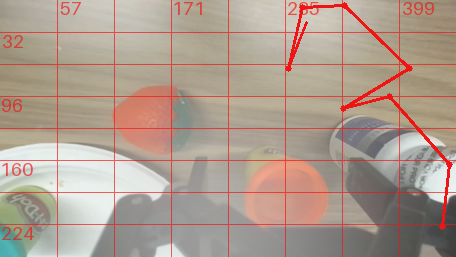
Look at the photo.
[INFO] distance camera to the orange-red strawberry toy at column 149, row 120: 15 centimetres.
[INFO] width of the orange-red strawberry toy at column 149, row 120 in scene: 5 centimetres.
